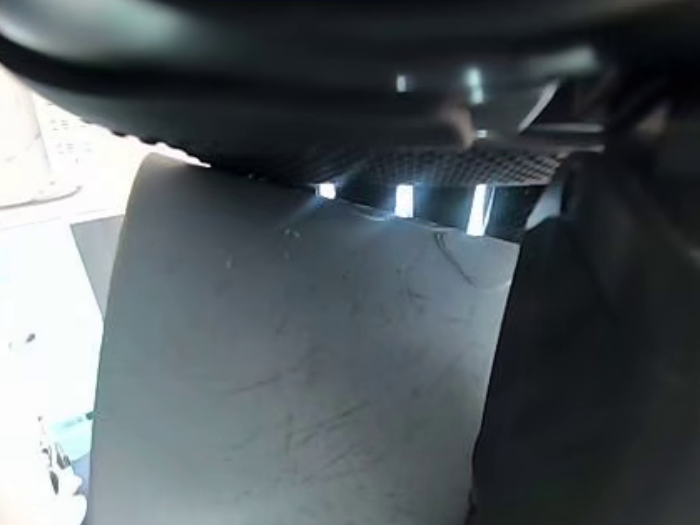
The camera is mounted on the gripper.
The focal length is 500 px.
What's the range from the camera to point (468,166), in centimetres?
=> 6.9
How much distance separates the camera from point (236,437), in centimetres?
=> 7.9
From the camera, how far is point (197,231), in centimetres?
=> 8.3
